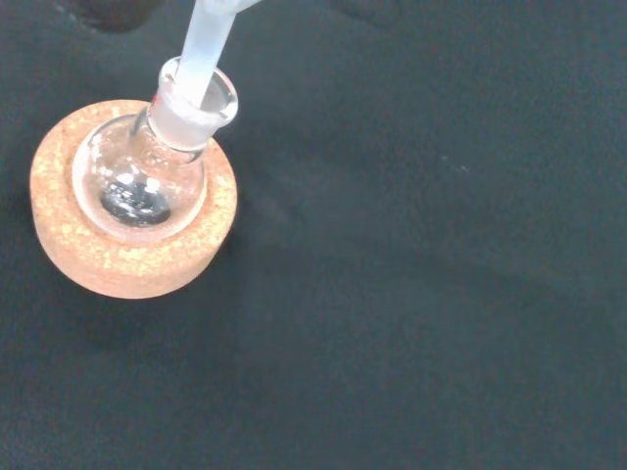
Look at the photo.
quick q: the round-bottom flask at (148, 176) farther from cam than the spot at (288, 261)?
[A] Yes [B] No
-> [B]
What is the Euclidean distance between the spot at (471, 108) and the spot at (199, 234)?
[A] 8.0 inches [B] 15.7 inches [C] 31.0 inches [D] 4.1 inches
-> [A]
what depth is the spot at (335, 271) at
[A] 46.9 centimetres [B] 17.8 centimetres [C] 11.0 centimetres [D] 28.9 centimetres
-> [D]
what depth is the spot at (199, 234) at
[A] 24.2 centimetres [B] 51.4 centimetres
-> [A]
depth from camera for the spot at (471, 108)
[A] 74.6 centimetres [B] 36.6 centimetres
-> [B]
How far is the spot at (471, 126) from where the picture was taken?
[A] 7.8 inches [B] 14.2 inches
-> [B]
